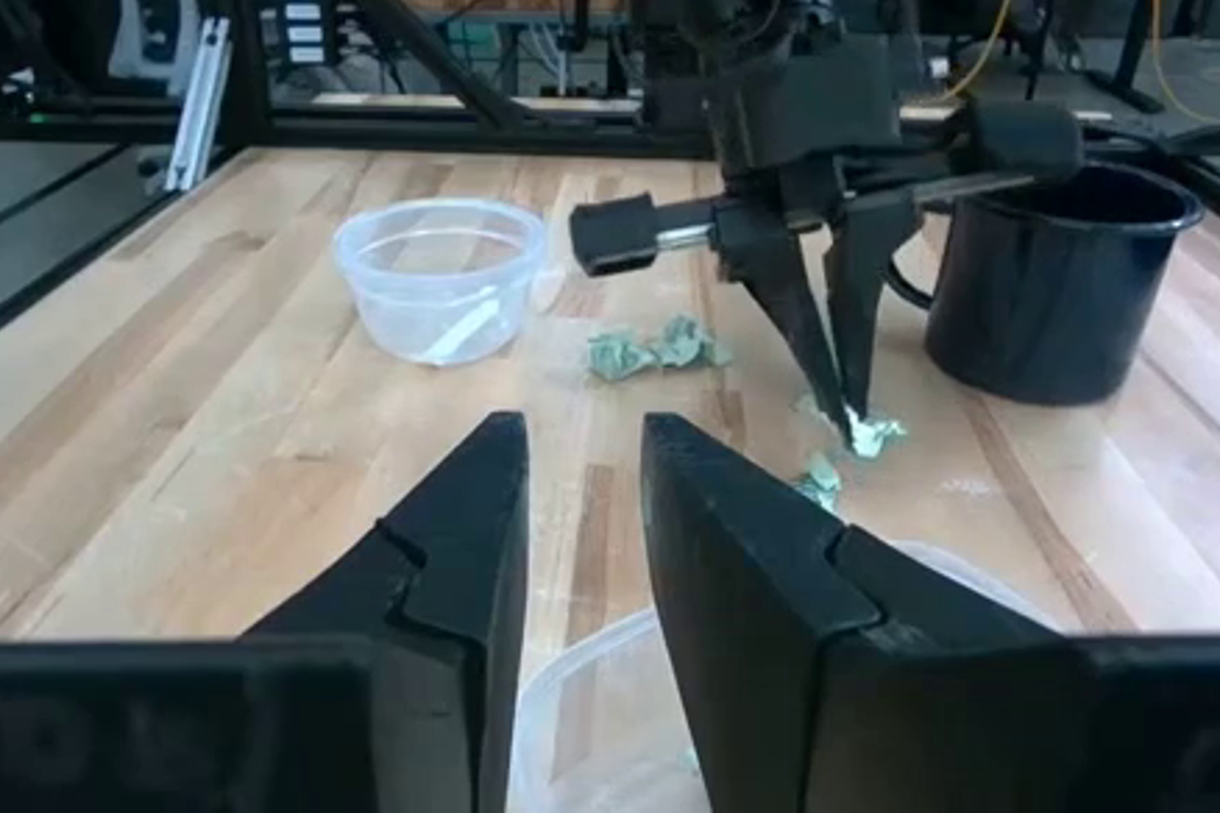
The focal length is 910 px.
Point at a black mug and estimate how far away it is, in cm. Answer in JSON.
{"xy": [1051, 268], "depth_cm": 39.1}
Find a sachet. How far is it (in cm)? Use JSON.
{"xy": [873, 435], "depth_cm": 38.0}
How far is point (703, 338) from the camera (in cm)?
46.3
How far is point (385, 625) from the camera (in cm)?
6.1
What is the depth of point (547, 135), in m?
0.764
